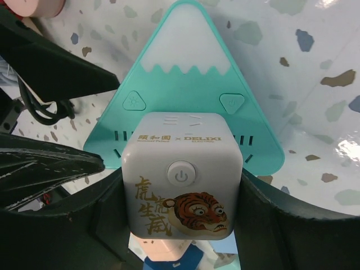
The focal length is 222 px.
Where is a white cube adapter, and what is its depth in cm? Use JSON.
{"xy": [182, 163], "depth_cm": 9.9}
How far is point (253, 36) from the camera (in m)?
0.162
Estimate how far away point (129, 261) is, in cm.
42.7
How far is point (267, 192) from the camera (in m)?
0.090
